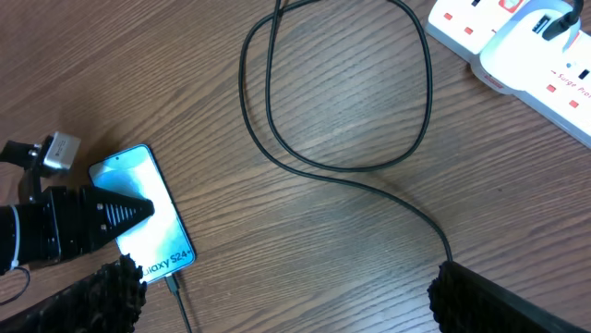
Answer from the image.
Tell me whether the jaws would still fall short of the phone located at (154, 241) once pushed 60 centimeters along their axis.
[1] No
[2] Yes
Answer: [1]
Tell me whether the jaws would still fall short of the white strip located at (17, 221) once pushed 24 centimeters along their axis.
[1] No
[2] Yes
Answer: [1]
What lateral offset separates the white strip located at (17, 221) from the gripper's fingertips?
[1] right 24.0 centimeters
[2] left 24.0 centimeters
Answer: [2]
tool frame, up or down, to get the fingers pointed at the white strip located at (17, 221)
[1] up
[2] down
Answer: [2]
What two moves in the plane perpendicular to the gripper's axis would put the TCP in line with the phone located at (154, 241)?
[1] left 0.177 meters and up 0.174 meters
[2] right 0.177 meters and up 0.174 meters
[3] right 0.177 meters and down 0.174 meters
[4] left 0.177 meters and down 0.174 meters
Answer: [4]
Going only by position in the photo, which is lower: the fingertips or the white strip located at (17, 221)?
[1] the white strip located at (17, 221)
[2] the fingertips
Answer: [2]
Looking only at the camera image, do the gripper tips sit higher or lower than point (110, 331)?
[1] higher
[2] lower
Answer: [1]
